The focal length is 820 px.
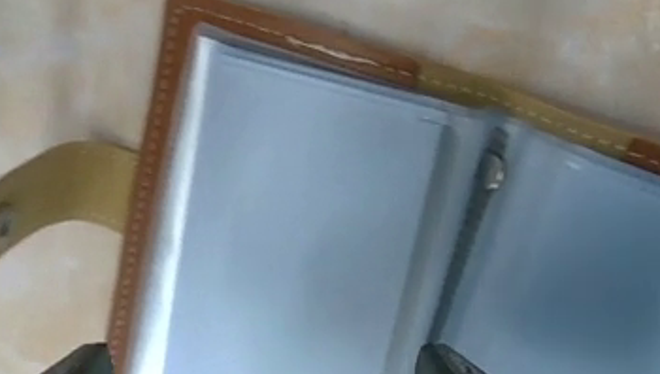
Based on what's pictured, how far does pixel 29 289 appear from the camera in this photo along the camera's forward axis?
21.8 cm

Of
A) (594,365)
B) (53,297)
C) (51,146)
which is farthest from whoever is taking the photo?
(53,297)

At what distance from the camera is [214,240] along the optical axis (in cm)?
17.9

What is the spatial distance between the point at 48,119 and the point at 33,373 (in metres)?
0.074

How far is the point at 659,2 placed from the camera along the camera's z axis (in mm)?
148

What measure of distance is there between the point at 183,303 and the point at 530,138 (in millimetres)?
86

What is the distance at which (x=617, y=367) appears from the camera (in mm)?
146

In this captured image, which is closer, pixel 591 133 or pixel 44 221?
pixel 591 133

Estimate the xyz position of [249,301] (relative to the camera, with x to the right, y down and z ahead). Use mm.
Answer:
(-18, 25, 178)

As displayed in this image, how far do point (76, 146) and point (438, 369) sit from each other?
10.7cm

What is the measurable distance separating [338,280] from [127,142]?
0.065 metres

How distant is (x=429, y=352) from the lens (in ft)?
0.463

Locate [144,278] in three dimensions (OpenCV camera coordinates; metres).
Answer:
(-0.045, 0.022, 0.192)

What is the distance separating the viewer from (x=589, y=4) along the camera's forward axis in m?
0.152

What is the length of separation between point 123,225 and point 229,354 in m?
0.044

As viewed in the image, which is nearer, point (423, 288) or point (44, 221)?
point (423, 288)

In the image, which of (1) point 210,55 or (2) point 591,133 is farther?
(1) point 210,55

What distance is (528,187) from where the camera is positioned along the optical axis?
14.9 centimetres

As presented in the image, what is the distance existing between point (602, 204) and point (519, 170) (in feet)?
0.052

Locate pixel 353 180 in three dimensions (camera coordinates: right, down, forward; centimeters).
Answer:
(0.4, -0.1, 16.3)

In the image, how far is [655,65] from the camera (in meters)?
0.150

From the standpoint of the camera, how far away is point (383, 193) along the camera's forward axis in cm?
16.1

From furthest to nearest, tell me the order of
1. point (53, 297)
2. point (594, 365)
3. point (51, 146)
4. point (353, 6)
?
point (53, 297) > point (51, 146) > point (353, 6) > point (594, 365)
